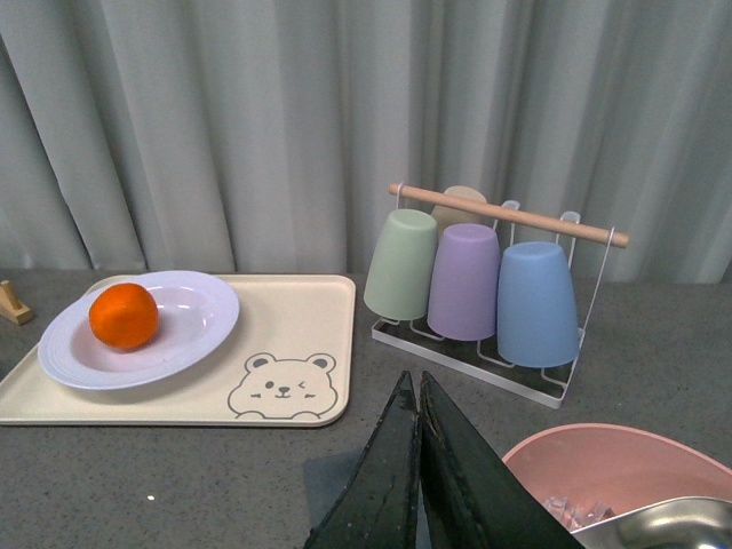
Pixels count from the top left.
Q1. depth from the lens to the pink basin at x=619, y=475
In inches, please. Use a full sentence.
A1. The distance from the camera to the pink basin at x=619, y=475 is 13.5 in.

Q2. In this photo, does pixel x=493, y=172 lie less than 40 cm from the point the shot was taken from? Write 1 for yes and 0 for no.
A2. 0

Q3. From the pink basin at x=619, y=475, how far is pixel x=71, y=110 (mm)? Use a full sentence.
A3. distance from the pink basin at x=619, y=475 to pixel x=71, y=110 is roughly 712 mm

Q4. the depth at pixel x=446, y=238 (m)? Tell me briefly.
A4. In camera coordinates, pixel x=446, y=238 has a depth of 0.458 m.

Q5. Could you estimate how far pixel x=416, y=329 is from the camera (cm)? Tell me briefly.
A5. From the lens, pixel x=416, y=329 is about 57.0 cm away.

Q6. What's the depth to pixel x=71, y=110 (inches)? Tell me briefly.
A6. The distance from the camera to pixel x=71, y=110 is 22.6 in.

